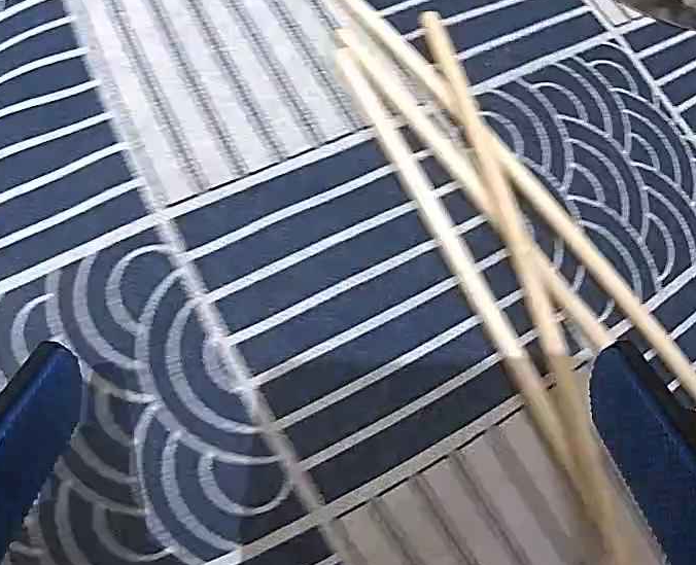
viewer distance to pixel (115, 265) ... 5 inches
front-most of pixel (525, 298), pixel (659, 102) ... pixel (525, 298)
depth of pixel (100, 558) ... 5 inches
pixel (652, 64) depth value ... 7 inches
camera range to pixel (170, 320) ... 5 inches
